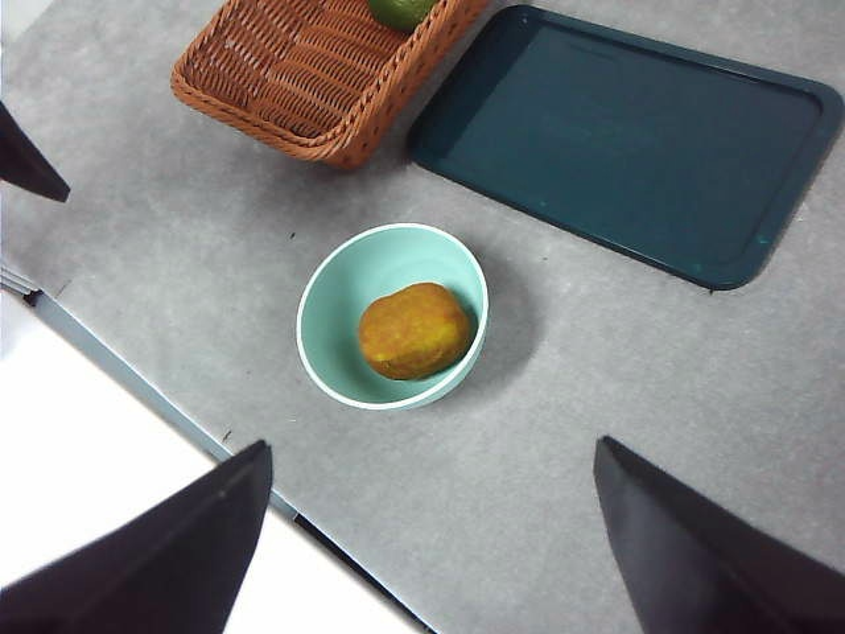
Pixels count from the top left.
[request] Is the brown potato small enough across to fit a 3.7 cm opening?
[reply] no
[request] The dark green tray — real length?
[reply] Looks like 26.8 cm.
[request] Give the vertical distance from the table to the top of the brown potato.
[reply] Its top is 4.5 cm up.
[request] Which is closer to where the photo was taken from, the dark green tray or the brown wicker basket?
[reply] The dark green tray is nearer.
